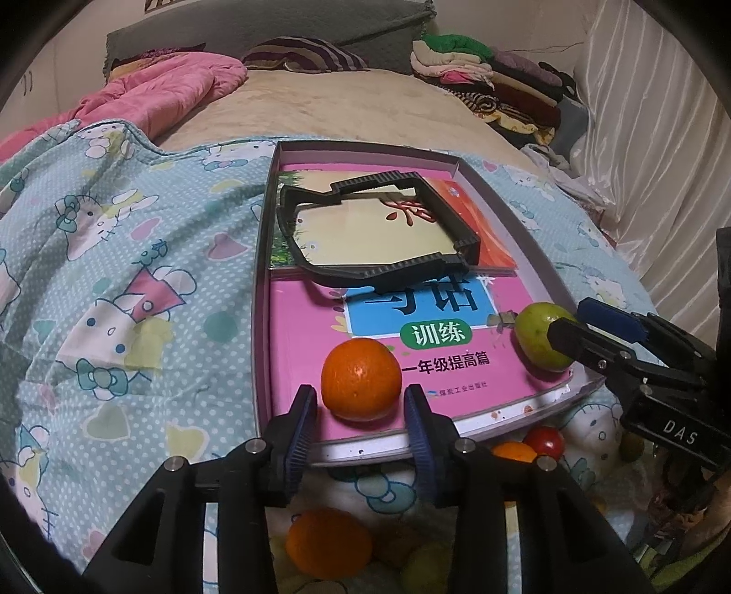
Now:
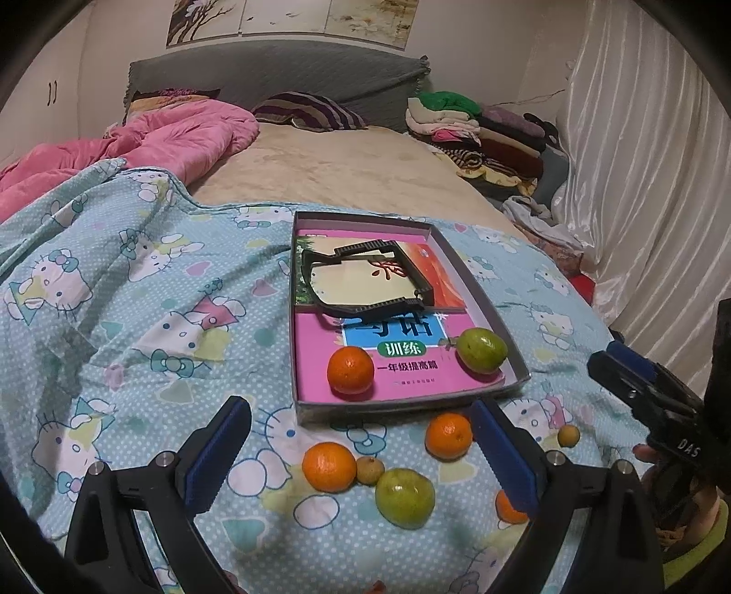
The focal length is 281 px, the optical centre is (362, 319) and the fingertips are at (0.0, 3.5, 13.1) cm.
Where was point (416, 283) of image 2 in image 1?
[451, 232]
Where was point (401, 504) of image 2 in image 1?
out of view
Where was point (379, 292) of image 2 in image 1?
[400, 245]
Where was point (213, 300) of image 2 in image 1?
[153, 273]
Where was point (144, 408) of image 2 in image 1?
[70, 451]
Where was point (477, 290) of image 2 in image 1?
[530, 243]
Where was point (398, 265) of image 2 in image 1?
[422, 206]
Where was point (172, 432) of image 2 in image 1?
[102, 490]
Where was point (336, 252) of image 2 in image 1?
[334, 189]
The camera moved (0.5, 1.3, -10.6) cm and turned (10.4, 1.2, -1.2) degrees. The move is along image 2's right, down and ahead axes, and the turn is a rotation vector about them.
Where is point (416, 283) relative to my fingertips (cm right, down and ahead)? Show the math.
Match in image 1: (451, 232)
Lens distortion: too large to triangulate
Estimated depth ≈ 32.6 cm
Right of the camera ≈ 6.4 cm
Down from the camera ≈ -4.3 cm
Offset = (right, down, depth) - fingertips = (6.4, -4.3, 32.6) - (0.0, 3.5, 13.1) = (6.4, -7.8, 19.5) cm
Is that point where the fingertips would close? no
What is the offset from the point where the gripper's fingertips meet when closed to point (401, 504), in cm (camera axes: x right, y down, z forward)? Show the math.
Match in image 1: out of view, so can't triangulate
Estimated depth ≈ 15.5 cm
Right of the camera ≈ 2.6 cm
Down from the camera ≈ 12.2 cm
Offset = (right, down, depth) - fingertips = (2.6, 12.2, 15.5) - (0.0, 3.5, 13.1) = (2.6, 8.7, 2.4) cm
Is that point where the fingertips would close? no
